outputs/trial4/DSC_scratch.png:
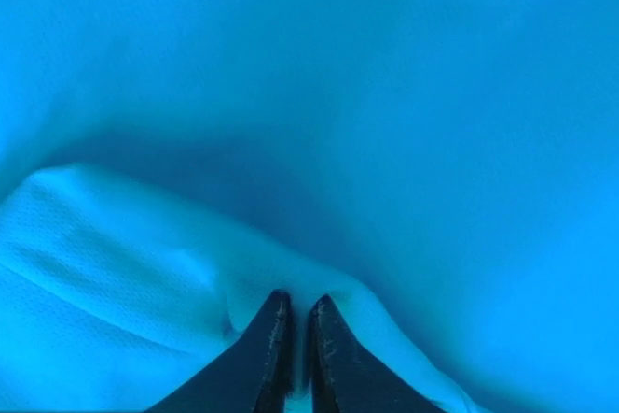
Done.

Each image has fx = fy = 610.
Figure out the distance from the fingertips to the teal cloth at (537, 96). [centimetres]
9.4 centimeters
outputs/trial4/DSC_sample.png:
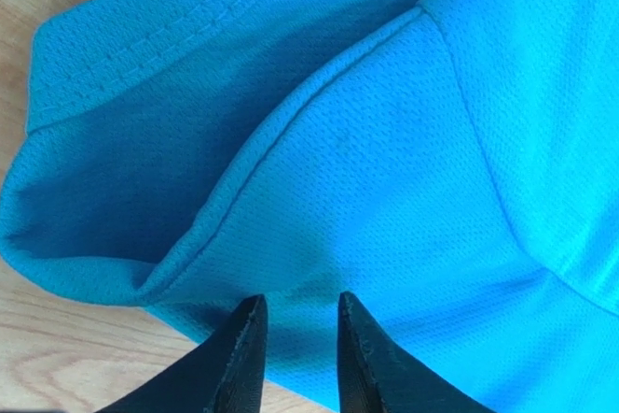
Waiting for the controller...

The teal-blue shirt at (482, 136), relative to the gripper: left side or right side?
right
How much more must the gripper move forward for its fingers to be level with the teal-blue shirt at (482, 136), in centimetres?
2.6 centimeters
